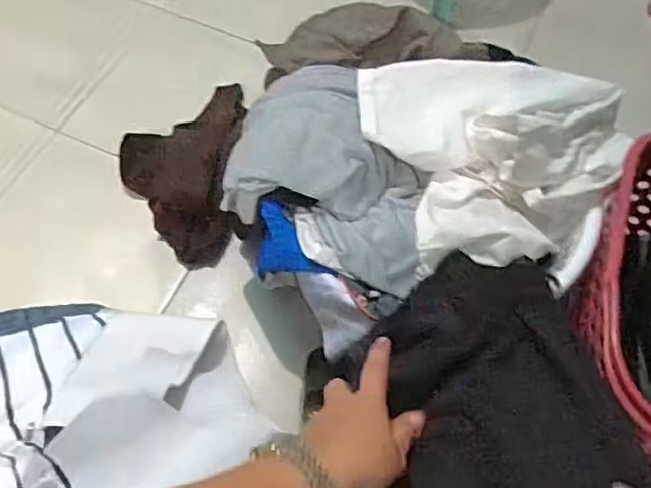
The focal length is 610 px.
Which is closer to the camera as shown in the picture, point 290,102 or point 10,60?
point 290,102

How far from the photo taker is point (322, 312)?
29.07 inches

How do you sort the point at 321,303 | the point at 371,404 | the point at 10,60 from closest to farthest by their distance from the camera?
the point at 371,404
the point at 321,303
the point at 10,60

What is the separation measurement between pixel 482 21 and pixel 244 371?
940 mm

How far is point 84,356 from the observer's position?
17.91 inches

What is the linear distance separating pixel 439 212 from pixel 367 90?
185mm

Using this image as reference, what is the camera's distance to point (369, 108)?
786mm

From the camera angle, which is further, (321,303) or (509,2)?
(509,2)

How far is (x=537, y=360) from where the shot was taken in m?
0.462

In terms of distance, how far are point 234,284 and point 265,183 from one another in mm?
357

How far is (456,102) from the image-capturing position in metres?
0.801

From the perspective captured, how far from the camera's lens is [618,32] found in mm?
1352

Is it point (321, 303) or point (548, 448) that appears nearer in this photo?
point (548, 448)

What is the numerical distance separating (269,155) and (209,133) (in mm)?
388

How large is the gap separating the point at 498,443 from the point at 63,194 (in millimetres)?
986

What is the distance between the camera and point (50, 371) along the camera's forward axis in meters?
0.440

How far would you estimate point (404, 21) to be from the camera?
0.829 metres

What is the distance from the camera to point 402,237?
769 mm

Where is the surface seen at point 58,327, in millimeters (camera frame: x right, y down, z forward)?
(-208, 65, 472)

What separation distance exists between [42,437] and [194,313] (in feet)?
2.136

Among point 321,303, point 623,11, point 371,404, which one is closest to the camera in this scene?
point 371,404

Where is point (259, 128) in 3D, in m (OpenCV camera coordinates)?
(-0.085, -0.150, 0.784)

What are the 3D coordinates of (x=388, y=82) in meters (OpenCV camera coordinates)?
(0.083, -0.213, 0.798)
